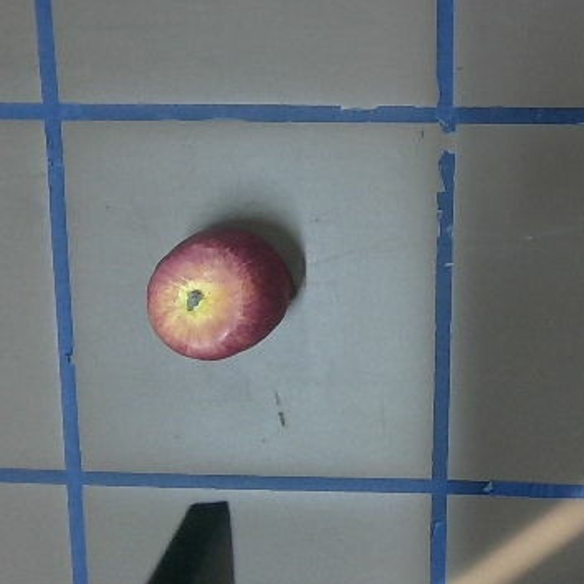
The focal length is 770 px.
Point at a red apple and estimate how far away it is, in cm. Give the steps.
Pixel: (217, 295)
Edge pixels: (162, 342), (271, 248)
Span in the image = √((271 − 162)² + (342 − 248)²) = 144 px
Real span ≈ 8.1 cm
Distance = focal length × real span ÷ span in the image = 770 × 8.1 ÷ 144 = 43.3 cm
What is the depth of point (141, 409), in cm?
49.9
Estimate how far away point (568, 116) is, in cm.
45.7
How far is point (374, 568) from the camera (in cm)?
51.3
